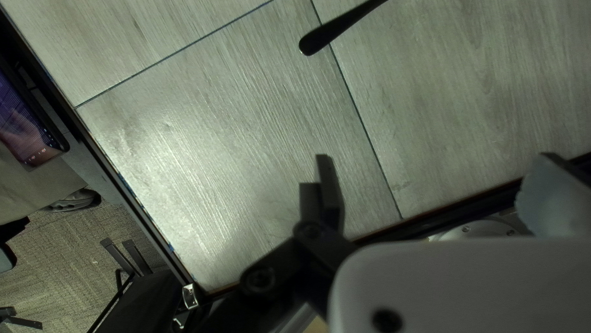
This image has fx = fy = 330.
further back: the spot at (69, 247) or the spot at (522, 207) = The spot at (69, 247)
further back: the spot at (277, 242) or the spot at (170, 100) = The spot at (277, 242)
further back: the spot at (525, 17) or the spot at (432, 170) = The spot at (432, 170)
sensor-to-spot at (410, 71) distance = 0.363 m
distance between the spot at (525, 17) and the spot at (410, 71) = 0.121 m
